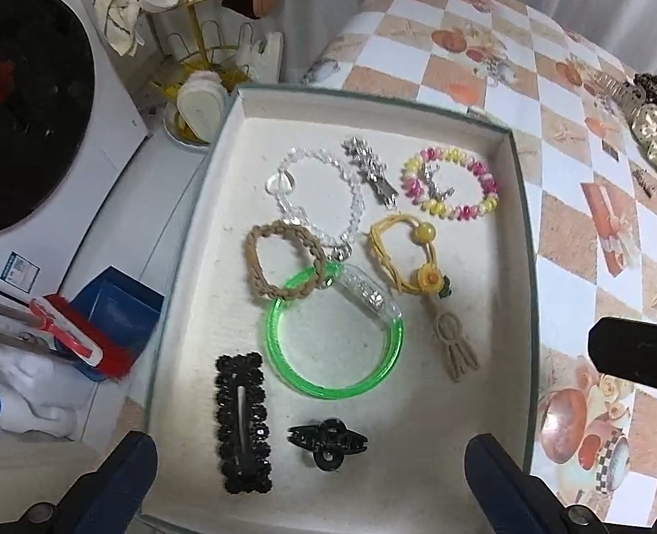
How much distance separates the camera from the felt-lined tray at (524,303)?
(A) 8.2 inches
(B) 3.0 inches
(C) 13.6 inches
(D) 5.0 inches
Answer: A
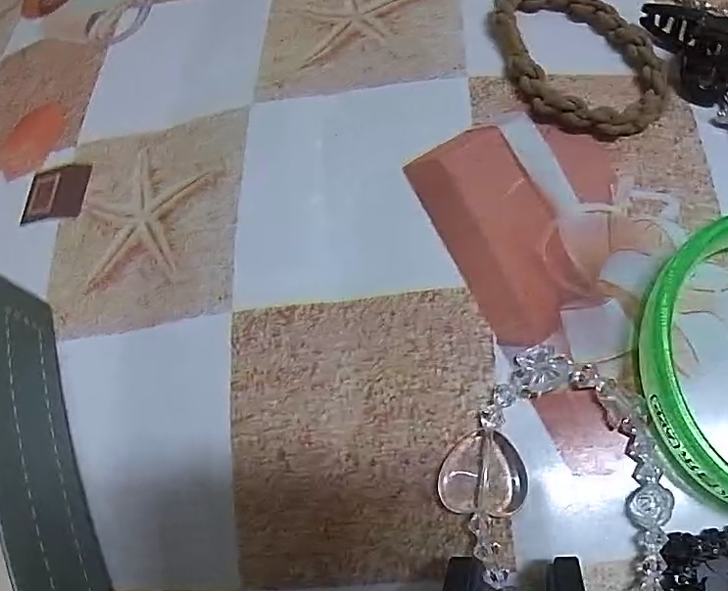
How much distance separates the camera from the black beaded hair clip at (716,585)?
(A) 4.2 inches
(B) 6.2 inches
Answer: A
